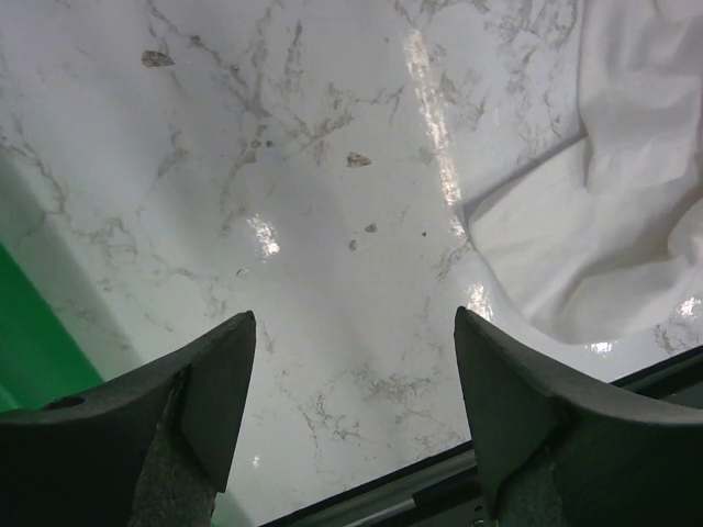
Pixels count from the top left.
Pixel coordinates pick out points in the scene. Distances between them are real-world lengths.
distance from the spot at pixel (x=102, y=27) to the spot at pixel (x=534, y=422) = 18 centimetres.
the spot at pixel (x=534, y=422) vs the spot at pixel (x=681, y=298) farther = The spot at pixel (x=681, y=298).
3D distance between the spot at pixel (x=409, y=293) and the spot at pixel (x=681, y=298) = 14 centimetres.
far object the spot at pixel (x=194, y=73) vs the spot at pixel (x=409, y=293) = The spot at pixel (x=409, y=293).
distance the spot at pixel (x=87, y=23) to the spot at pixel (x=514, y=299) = 23 centimetres.
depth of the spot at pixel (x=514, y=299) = 24 centimetres.
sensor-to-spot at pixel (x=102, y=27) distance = 15 centimetres.
